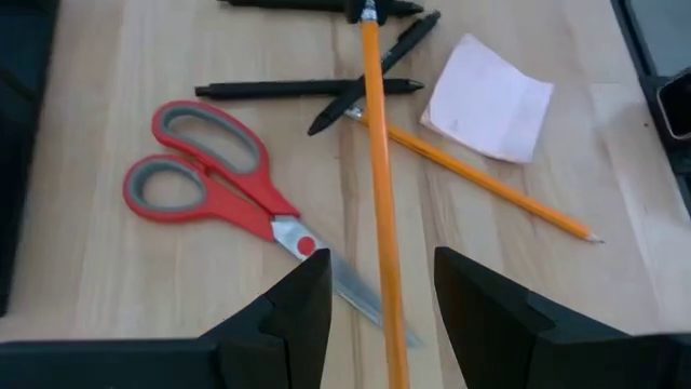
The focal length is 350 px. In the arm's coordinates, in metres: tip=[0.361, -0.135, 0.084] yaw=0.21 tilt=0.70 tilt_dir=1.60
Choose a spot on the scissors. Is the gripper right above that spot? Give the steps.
Scissors: at (270, 217)
Where the gripper would land: (345, 285)
Error right in the image ≈ -0.042 m
Error up in the image ≈ 0.035 m
Image right, in the arm's axes = (cos(yaw), sin(yaw)) = (cos(0.21), sin(0.21)) = (0.978, 0.208)
Image up, in the arm's axes = (-sin(yaw), cos(yaw)) = (-0.208, 0.978)
Move = error right × image right + error up × image up = -0.042 × (0.978, 0.208) + 0.035 × (-0.208, 0.978) = (-0.048, 0.025) m
New position = tip + move = (0.361, -0.135) + (-0.048, 0.025) = (0.313, -0.110) m
Length of the move = √((-0.048)² + 0.025²) = 0.054 m
Lined up (within 0.02 m)? 0.054 ≥ 0.02, so no
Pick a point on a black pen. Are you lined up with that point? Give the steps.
Black pen: at (421, 27)
Where the gripper would land: (345, 285)
Error right in the image ≈ 0.051 m
Error up in the image ≈ 0.172 m
Image right, in the arm's axes = (cos(yaw), sin(yaw)) = (cos(0.21), sin(0.21)) = (0.978, 0.208)
Image up, in the arm's axes = (-sin(yaw), cos(yaw)) = (-0.208, 0.978)
Move = error right × image right + error up × image up = 0.051 × (0.978, 0.208) + 0.172 × (-0.208, 0.978) = (0.014, 0.179) m
New position = tip + move = (0.361, -0.135) + (0.014, 0.179) = (0.375, 0.044) m
Length of the move = √(0.014² + 0.179²) = 0.180 m
Lined up (within 0.02 m)? 0.180 ≥ 0.02, so no
